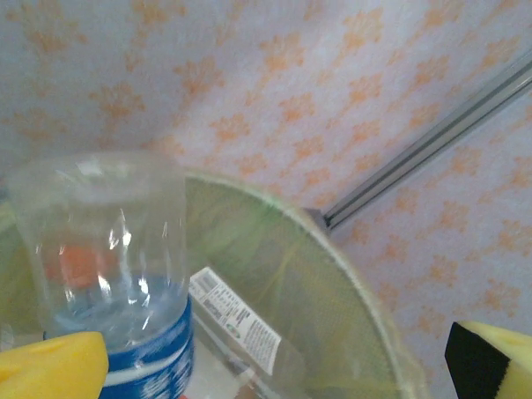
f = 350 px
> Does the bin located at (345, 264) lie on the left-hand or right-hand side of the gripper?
right
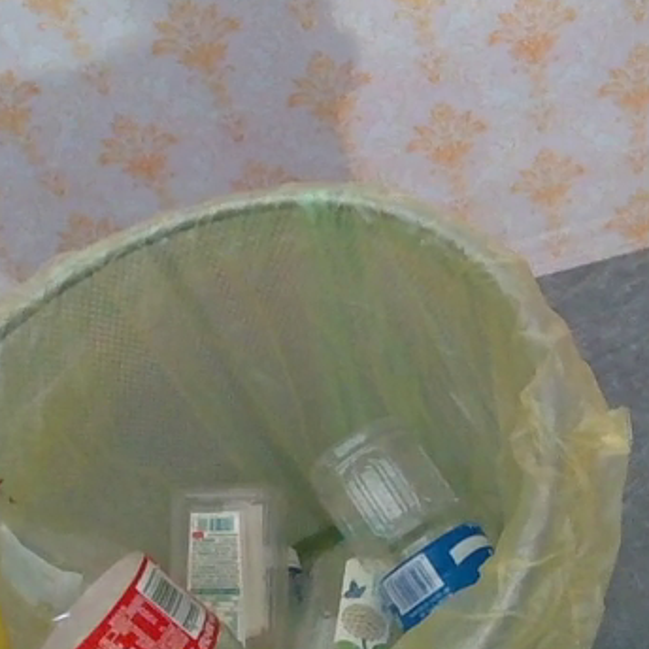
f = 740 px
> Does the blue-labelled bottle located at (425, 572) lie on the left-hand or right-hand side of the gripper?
right
